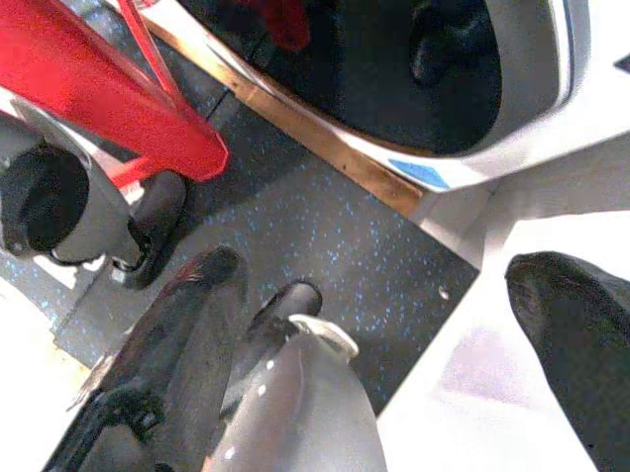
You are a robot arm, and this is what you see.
How much distance separates the camera from the dark speckled floor at [323, 236]? Use a full sentence.
Answer: From the lens, the dark speckled floor at [323, 236] is about 627 millimeters away.
The red stand at [105, 87] — depth? Tell me briefly.
Answer: The red stand at [105, 87] sits 372 millimeters from the camera.
Can you tell if the point at [600, 70] is closer to the camera than the point at [180, 45]? (Y/N)
Answer: Y
Can you tell how far the point at [442, 309] is from the camera? Use a full sentence.
Answer: The distance between the lens and the point at [442, 309] is 625 millimeters.
I want the depth gap: how far behind the point at [93, 248] is the point at [344, 197]? Use a full sentence.
Answer: Depth-wise, the point at [344, 197] exceeds the point at [93, 248] by 237 millimeters.
nearer the camera? the point at [517, 284] or the point at [63, 315]
Use a full sentence.
Answer: Between the point at [517, 284] and the point at [63, 315], the one closer to the camera is the point at [517, 284].
